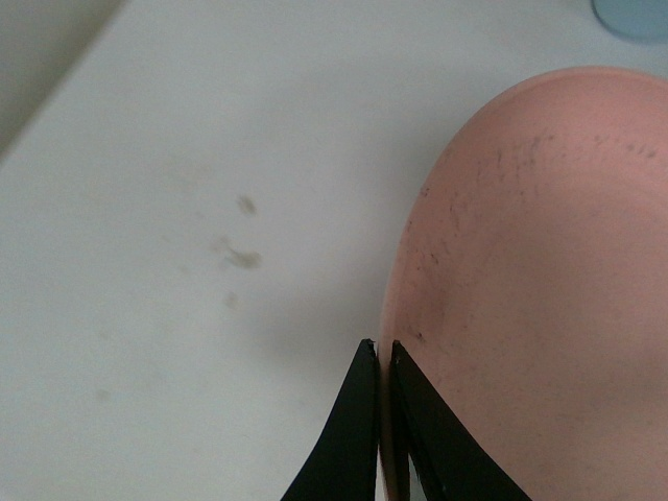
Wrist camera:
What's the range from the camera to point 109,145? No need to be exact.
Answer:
About 25cm.
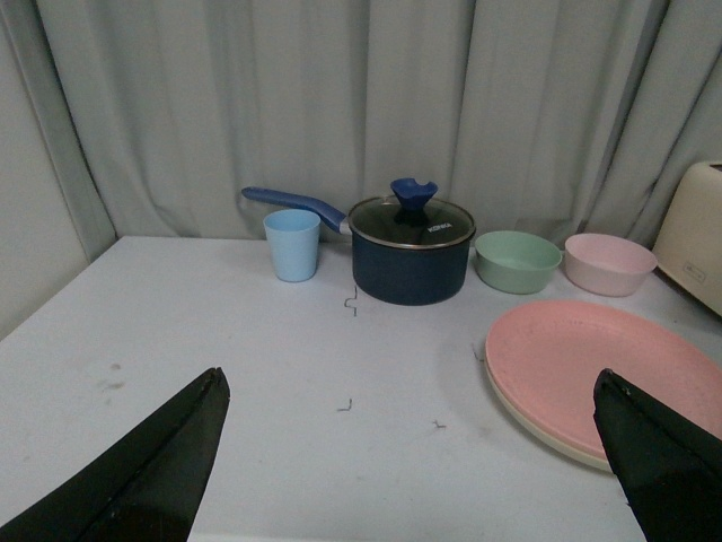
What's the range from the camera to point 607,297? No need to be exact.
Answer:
About 62cm.
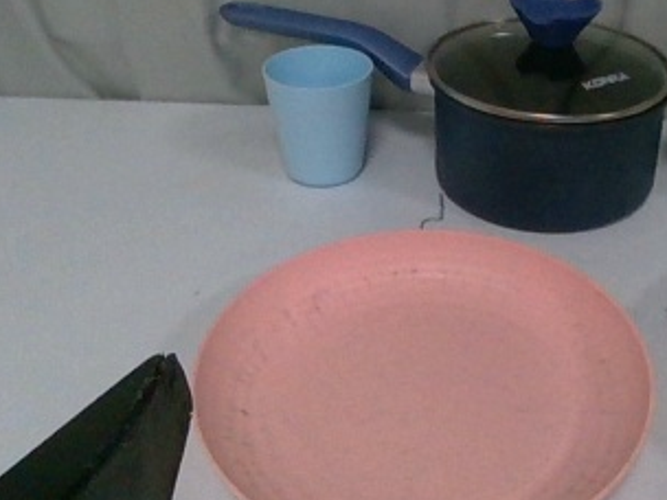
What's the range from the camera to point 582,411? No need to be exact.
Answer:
About 43cm.
